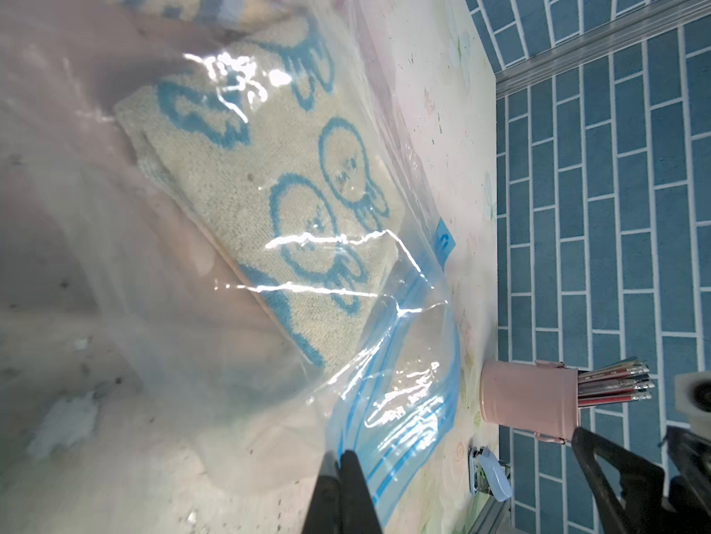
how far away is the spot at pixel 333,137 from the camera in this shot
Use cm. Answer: 19.4
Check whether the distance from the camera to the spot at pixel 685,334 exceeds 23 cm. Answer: Yes.
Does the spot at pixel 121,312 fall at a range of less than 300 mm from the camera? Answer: Yes.
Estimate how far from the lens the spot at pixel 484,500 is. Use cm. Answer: 44.8
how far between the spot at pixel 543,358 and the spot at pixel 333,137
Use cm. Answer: 57.0
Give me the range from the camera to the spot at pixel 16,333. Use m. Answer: 0.083
